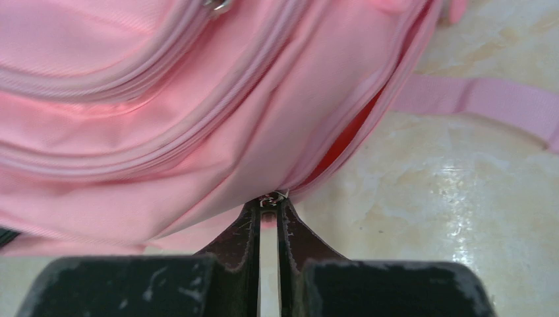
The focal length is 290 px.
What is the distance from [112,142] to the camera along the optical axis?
0.112m

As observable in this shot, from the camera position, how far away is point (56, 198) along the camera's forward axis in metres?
0.120

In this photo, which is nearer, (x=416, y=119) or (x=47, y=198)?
(x=47, y=198)

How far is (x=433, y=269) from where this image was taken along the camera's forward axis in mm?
33

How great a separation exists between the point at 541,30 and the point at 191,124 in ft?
0.673

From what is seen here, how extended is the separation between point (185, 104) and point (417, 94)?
0.148 metres

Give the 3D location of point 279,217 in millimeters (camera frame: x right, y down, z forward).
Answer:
(0, 22, 110)

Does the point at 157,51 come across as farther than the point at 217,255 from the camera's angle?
Yes

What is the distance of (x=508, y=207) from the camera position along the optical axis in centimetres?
16.6

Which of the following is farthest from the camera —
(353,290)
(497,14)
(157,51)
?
(497,14)

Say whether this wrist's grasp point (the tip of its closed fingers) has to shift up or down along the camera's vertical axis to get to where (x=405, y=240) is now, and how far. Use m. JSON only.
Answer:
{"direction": "down", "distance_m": 0.031}

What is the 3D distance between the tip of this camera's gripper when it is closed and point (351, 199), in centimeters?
7.0

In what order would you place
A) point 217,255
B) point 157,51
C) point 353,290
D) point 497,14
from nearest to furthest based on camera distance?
point 353,290
point 217,255
point 157,51
point 497,14

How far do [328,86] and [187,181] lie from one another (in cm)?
6.7

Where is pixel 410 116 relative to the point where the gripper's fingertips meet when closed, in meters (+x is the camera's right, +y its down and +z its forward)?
(0.089, -0.049, 0.036)

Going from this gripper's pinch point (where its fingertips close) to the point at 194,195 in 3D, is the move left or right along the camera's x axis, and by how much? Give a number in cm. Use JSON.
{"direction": "left", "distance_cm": 3.0}

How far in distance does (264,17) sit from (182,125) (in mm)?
50

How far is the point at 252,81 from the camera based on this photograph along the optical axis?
10.5 cm

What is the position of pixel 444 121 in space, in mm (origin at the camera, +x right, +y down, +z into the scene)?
(104, -25, 179)

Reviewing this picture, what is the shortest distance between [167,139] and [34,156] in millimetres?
56

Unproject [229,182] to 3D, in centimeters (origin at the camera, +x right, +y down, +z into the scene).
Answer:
(-2.1, 0.9, 11.8)

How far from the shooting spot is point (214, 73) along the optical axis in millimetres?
106

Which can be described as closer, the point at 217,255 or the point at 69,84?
the point at 217,255

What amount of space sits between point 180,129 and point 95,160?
0.120ft

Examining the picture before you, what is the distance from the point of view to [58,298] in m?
0.030

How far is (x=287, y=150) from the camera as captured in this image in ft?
0.398

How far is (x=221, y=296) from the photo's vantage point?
41 millimetres
